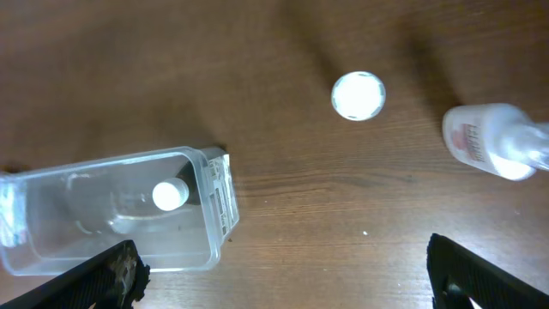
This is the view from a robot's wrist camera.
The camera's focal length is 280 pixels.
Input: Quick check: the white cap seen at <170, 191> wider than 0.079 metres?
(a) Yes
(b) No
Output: b
